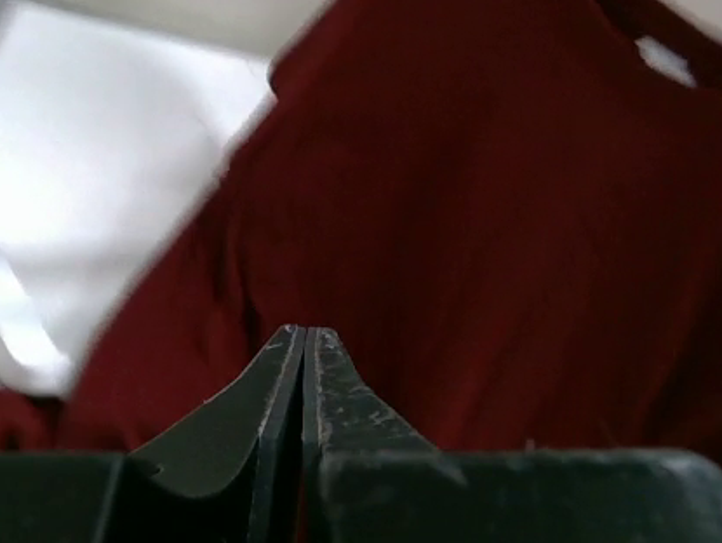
Q: Now determine: the surface at (51, 244) or the surface at (49, 517), which is farther from the camera?
A: the surface at (51, 244)
Q: I'd like the distance from the camera to the surface at (682, 256). (in cm) Roughly is fine.
A: about 40 centimetres
Q: depth from camera for the surface at (28, 46)
(in cm) Roughly is fine.
A: about 56 centimetres
Q: Is the distance from the camera to the surface at (65, 335) smaller than the distance from the camera to the surface at (167, 474)? Yes or no?
A: no
Q: What is the direct line distance between the surface at (49, 517) and the surface at (167, 474) in cm? Roughly is fine.
A: about 4 centimetres
